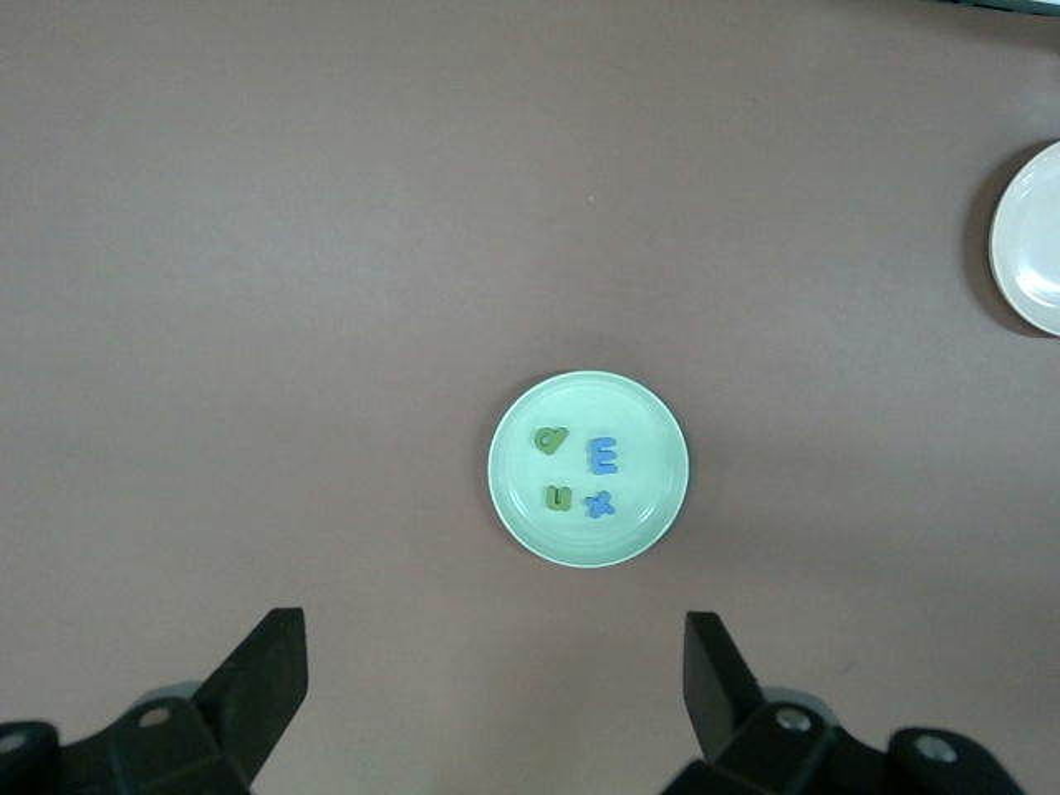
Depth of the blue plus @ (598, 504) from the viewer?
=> 66.1 cm
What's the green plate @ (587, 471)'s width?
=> 20.1 cm
